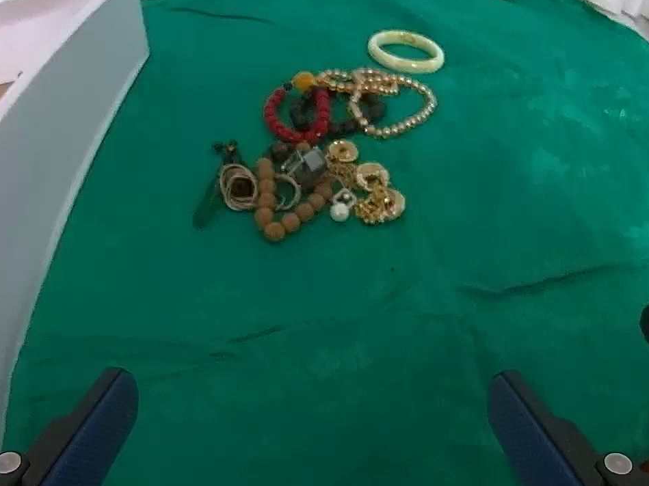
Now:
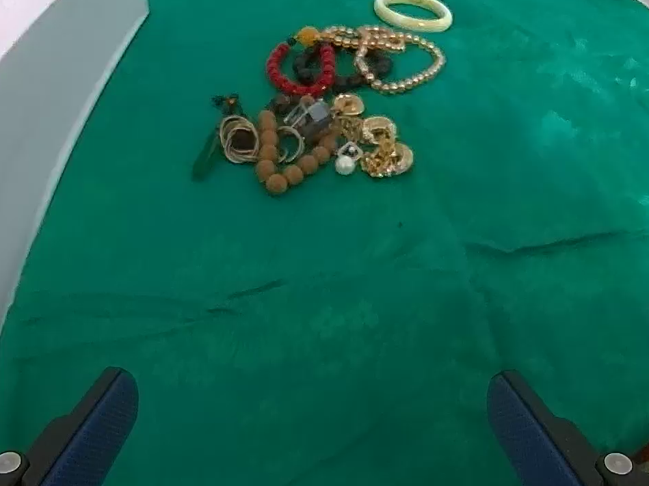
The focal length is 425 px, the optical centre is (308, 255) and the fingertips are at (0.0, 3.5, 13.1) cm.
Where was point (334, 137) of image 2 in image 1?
[329, 184]
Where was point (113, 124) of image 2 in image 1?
[116, 168]
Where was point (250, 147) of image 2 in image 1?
[249, 195]
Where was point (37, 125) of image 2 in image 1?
[45, 171]
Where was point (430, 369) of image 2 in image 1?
[421, 407]
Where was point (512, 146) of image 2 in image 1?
[502, 186]
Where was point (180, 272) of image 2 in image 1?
[184, 317]
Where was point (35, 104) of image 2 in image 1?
[42, 151]
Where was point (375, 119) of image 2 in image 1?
[369, 166]
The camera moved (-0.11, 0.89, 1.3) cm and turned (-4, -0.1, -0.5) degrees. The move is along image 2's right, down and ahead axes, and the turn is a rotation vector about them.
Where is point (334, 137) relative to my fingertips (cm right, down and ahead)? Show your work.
Match in image 1: (329, 184)
Lens distortion: too large to triangulate
Estimated depth ~ 26.4 cm
Right of the camera ~ 1.7 cm
Down from the camera ~ -7.6 cm
From the fingertips = (right, down, depth) - fingertips = (1.7, -7.6, 26.4) - (0.0, 3.5, 13.1) = (1.7, -11.1, 13.3) cm
Would closing now pinch that exact spot? no
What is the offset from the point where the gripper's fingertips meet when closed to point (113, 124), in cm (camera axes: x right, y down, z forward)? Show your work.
Match in image 1: (116, 168)
Lens distortion: too large to triangulate
Estimated depth ~ 27.7 cm
Right of the camera ~ -14.3 cm
Down from the camera ~ -9.7 cm
From the fingertips = (right, down, depth) - fingertips = (-14.3, -9.7, 27.7) - (0.0, 3.5, 13.1) = (-14.3, -13.2, 14.6) cm
Would closing now pinch that exact spot? no
